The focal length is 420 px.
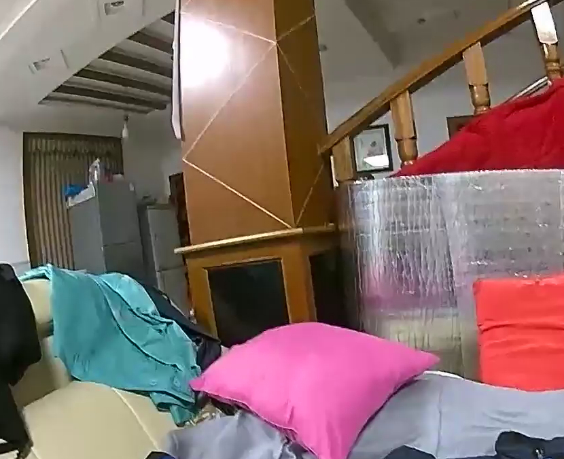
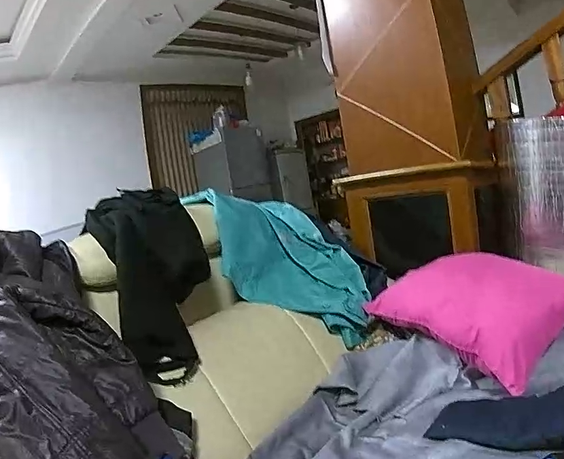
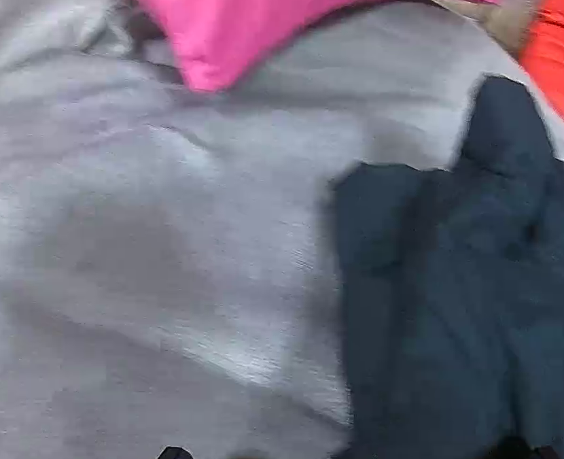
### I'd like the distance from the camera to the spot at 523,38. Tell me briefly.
0.62 m or so.

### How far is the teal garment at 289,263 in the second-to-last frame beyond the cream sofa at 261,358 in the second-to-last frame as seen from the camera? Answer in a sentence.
It's 0.23 m farther away.

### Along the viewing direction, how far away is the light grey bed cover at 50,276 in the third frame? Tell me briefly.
Maybe 0.14 m.

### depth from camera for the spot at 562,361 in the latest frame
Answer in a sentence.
Its depth is about 0.12 m.

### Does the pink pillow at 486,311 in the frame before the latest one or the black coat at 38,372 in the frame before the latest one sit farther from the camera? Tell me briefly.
the pink pillow

